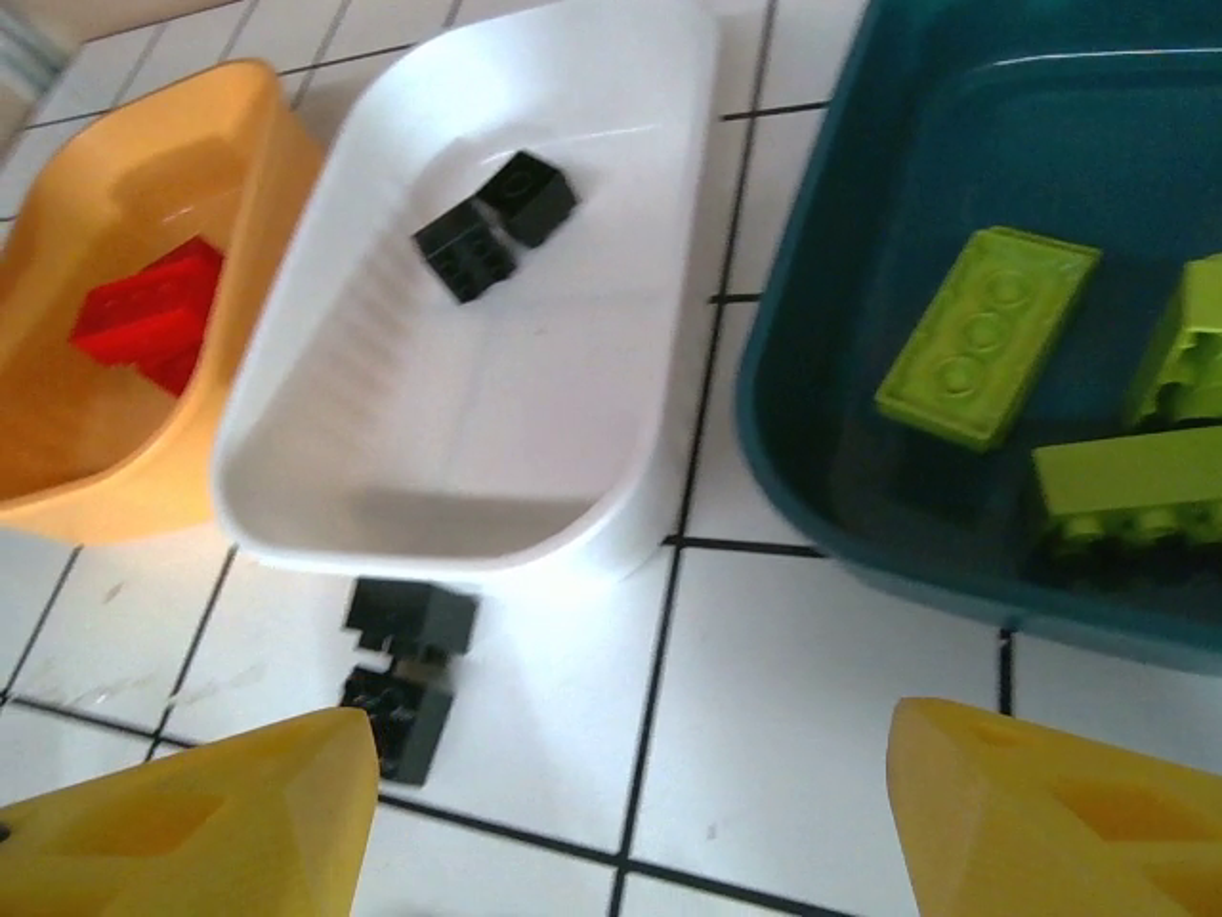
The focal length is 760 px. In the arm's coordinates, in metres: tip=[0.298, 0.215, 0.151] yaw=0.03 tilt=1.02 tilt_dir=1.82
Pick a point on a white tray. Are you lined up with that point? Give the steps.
White tray: pixel (497, 421)
Spot straight below the gripper: (796, 825)
Gap right in the image: about -0.097 m
Gap up in the image: about 0.150 m
Image right, in the arm's axes = (cos(yaw), sin(yaw)) = (cos(0.03), sin(0.03)) = (1.000, 0.030)
Image up, in the arm's axes = (-sin(yaw), cos(yaw)) = (-0.030, 1.000)
Move = gap right * image right + gap up * image up = -0.097 * (1.000, 0.030) + 0.150 * (-0.030, 1.000) = (-0.102, 0.147) m
Goal = tip + move = (0.298, 0.215) + (-0.102, 0.147) = (0.196, 0.362) m
Distance to move = sqrt((-0.102)^2 + 0.147^2) = 0.179 m
Lined up (within 0.02 m)? 0.179 >= 0.02, so no
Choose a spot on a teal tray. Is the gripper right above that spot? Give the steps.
Teal tray: pixel (820, 363)
Spot straight below the gripper: (796, 825)
Gap right in the image: about 0.029 m
Gap up in the image: about 0.131 m
Image right, in the arm's axes = (cos(yaw), sin(yaw)) = (cos(0.03), sin(0.03)) = (1.000, 0.030)
Image up, in the arm's axes = (-sin(yaw), cos(yaw)) = (-0.030, 1.000)
Move = gap right * image right + gap up * image up = 0.029 * (1.000, 0.030) + 0.131 * (-0.030, 1.000) = (0.025, 0.132) m
Goal = tip + move = (0.298, 0.215) + (0.025, 0.132) = (0.323, 0.347) m
Distance to move = sqrt(0.025^2 + 0.132^2) = 0.134 m
Lined up (within 0.02 m)? 0.134 >= 0.02, so no
